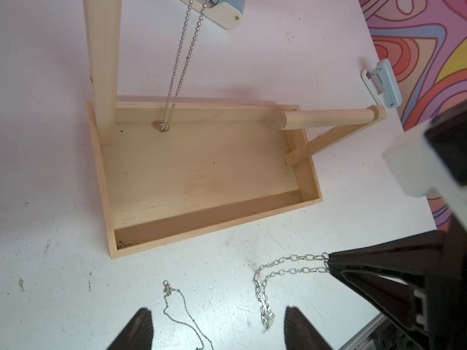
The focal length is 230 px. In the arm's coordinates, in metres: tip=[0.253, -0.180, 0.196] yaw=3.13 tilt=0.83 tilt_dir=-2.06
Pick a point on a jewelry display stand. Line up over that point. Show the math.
Jewelry display stand: pixel (210, 176)
Going straight down, the gripper lands at: (143, 279)
Error right in the picture ~ 0.080 m
Error up in the picture ~ 0.123 m
Picture right, in the arm's axes = (cos(yaw), sin(yaw)) = (cos(3.13), sin(3.13)) = (-1.000, 0.012)
Picture up, in the arm's axes = (-sin(yaw), cos(yaw)) = (-0.012, -1.000)
Move = error right * picture right + error up * picture up = 0.080 * (-1.000, 0.012) + 0.123 * (-0.012, -1.000) = (-0.081, -0.122) m
Target = tip + move = (0.253, -0.180) + (-0.081, -0.122) = (0.172, -0.302) m
Length of the move = sqrt((-0.081)**2 + (-0.122)**2) = 0.146 m
Lined up already (within 0.02 m)? 0.146 >= 0.02, so no
